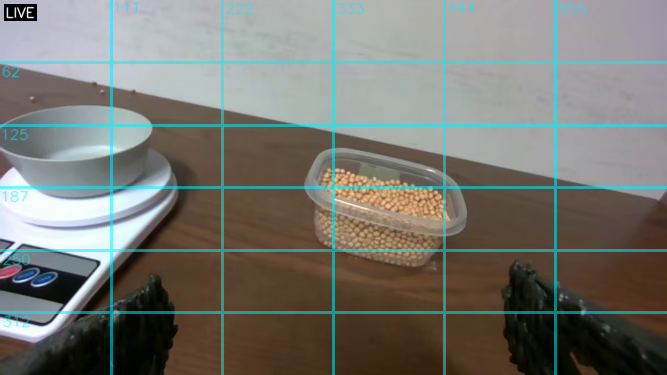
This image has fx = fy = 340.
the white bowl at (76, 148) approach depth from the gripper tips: 262 millimetres.
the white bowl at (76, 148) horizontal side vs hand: Left.
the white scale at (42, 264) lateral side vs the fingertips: Left.
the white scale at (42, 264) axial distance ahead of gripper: 135 millimetres.
